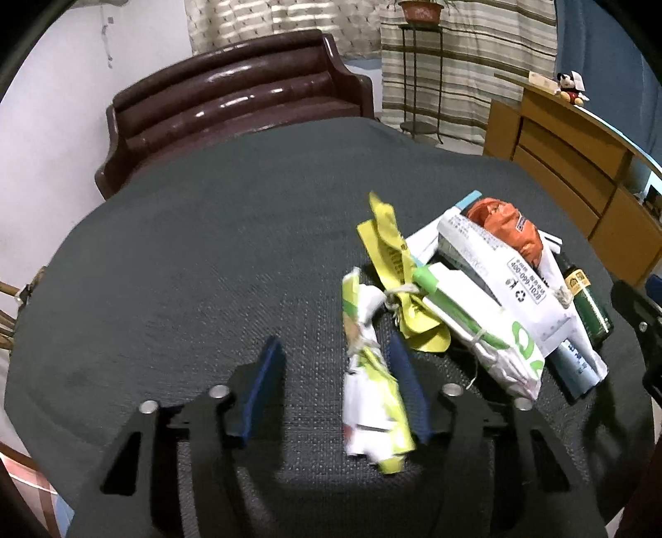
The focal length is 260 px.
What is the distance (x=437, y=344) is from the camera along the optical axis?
11.3cm

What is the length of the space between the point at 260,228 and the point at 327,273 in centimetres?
7.4

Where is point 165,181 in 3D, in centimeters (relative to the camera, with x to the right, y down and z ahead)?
(-25.9, -14.9, 30.2)

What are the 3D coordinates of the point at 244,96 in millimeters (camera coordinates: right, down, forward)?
(-649, -1304, 1379)

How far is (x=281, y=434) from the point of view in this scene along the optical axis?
97 mm

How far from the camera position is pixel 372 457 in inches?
3.04

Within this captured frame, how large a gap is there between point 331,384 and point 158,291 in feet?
0.475

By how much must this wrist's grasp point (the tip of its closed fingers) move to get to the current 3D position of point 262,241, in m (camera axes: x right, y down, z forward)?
(-0.053, -0.062, 0.047)

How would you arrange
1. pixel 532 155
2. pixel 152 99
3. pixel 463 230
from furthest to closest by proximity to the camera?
pixel 152 99 → pixel 532 155 → pixel 463 230

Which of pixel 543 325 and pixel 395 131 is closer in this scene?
pixel 543 325

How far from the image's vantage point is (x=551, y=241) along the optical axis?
14.1 centimetres

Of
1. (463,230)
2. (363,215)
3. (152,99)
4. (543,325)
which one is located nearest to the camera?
(543,325)

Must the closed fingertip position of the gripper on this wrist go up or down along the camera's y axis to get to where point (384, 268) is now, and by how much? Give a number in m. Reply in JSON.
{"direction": "up", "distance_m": 0.040}

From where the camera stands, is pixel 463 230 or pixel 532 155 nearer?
pixel 463 230

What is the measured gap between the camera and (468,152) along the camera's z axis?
149.2 centimetres

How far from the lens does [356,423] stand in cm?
8.5

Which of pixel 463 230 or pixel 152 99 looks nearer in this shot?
pixel 463 230

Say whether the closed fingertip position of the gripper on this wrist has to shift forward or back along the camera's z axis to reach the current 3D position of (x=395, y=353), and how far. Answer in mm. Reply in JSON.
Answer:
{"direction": "back", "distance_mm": 28}

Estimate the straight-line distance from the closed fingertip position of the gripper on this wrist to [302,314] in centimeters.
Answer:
2.5

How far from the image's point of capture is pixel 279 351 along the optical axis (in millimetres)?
110

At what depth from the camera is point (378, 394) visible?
0.089m

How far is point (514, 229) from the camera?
11.9 cm

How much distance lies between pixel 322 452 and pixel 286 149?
33.3cm

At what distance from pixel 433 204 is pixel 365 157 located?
10.8 centimetres

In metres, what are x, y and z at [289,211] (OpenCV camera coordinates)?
(-0.038, -0.055, 0.199)

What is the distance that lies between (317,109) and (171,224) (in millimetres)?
1530
